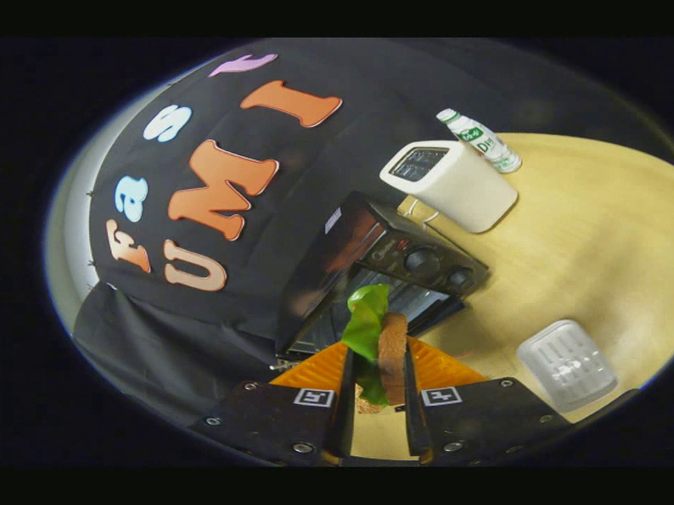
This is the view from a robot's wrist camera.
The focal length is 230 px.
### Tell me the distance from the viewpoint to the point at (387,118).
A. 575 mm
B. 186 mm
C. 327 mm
A.

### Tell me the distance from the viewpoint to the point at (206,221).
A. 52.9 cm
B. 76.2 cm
B.

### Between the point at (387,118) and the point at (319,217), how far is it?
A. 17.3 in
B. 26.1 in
A.

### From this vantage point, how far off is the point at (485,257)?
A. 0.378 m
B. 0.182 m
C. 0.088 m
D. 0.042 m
A.

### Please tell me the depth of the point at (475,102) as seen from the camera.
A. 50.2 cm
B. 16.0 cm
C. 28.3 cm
A.

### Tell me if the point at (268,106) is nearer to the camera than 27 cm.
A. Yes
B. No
B.

